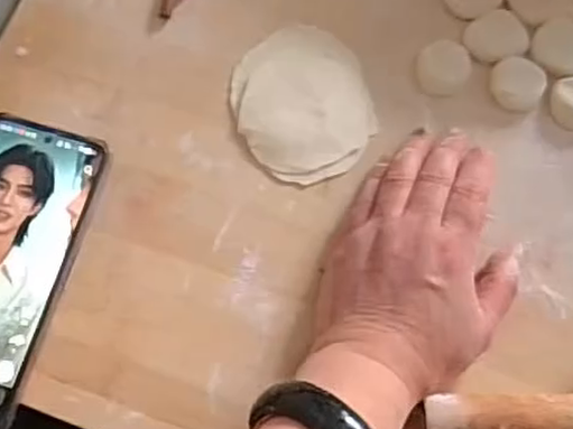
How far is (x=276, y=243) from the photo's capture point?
0.406 m

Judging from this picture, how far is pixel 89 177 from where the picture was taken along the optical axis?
1.324 feet

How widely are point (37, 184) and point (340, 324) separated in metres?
0.185

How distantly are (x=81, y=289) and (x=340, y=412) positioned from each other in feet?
0.546

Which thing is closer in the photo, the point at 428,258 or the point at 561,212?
the point at 428,258

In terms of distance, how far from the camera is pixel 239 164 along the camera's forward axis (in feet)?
1.371

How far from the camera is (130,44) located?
1.442 feet

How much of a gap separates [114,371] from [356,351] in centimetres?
13.2

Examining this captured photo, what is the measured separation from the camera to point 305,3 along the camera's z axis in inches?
17.52

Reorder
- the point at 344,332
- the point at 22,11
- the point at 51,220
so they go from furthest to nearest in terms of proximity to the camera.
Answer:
the point at 22,11 > the point at 51,220 > the point at 344,332

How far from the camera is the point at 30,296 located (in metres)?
0.389

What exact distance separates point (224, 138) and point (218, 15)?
8.3 centimetres

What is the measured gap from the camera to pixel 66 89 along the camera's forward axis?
17.07 inches

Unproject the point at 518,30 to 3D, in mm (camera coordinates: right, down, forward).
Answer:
(141, -112, 431)

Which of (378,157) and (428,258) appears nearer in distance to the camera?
(428,258)

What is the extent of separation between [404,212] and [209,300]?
4.57 inches

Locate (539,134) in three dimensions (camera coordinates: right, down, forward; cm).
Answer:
(14.6, -4.7, 41.6)

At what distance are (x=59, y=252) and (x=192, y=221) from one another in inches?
2.89

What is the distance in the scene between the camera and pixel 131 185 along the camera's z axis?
0.414m

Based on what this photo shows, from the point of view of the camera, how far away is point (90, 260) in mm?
400

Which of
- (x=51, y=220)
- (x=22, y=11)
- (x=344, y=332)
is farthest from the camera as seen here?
(x=22, y=11)

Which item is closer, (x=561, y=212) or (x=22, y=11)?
(x=561, y=212)

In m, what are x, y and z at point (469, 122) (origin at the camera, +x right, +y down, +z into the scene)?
(0.106, -0.054, 0.417)
